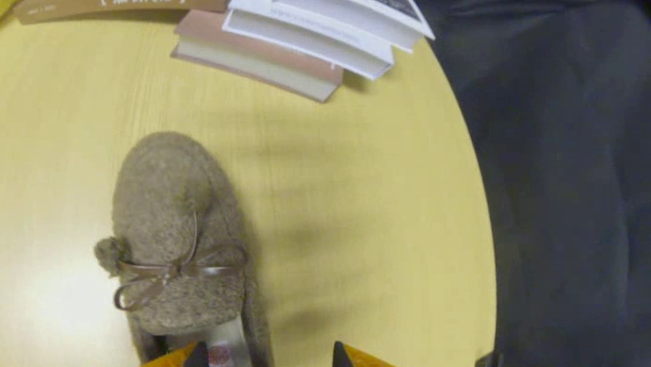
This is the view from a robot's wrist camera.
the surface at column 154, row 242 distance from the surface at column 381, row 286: 212 mm
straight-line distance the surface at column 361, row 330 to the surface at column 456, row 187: 241 mm
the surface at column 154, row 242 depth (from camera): 135 mm
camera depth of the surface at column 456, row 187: 380 mm
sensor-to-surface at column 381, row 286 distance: 274 mm
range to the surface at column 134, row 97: 226 mm
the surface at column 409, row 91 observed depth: 404 mm
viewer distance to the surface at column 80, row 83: 204 mm
